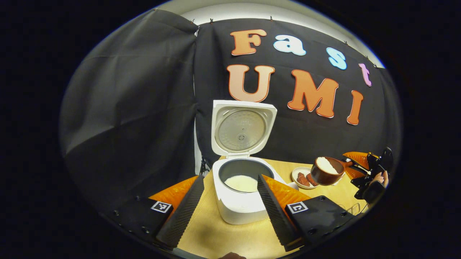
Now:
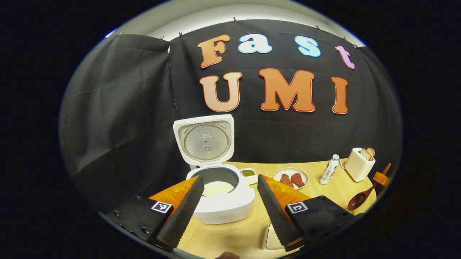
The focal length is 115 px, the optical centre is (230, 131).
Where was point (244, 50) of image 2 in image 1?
[279, 47]
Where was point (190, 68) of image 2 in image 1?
[217, 54]
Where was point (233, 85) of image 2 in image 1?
[264, 78]
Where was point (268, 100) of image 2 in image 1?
[295, 99]
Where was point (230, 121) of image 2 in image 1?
[273, 112]
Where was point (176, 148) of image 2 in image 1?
[187, 134]
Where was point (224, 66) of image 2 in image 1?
[256, 58]
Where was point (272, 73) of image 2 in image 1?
[304, 75]
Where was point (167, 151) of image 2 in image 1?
[176, 137]
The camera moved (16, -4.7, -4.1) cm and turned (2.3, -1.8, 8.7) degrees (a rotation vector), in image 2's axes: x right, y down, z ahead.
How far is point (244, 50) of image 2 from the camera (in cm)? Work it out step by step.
Same point in image 1: (279, 47)
Lens distortion: too large to triangulate
Depth ~ 58.5 cm
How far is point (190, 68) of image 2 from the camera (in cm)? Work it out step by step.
Same point in image 1: (217, 54)
Lens distortion: too large to triangulate
Depth ~ 78.9 cm
